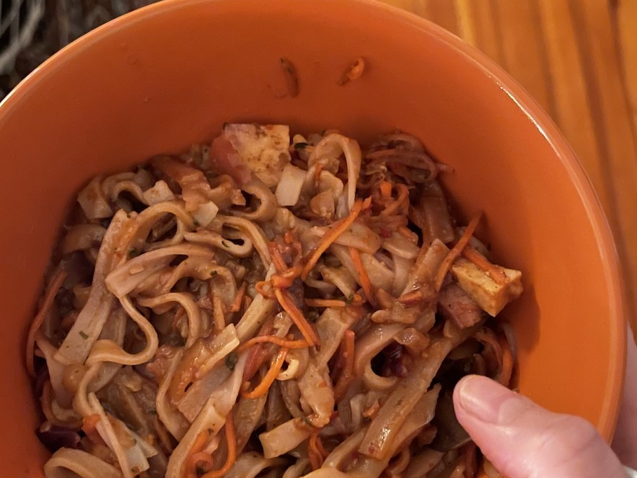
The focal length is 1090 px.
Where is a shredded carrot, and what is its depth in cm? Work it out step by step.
Position in the image: (42, 316)
Edges: (28, 374), (59, 270)
Size in pixels = sqrt((59 - 28)**2 + (374 - 270)**2) = 109 px
True size ~ 2.8 cm
Distance = focal length * true size / size in pixels = 1090 * 2.8 / 109 = 28.0 cm
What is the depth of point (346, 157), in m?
0.281
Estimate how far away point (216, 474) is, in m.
0.264
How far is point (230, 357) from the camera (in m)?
0.272
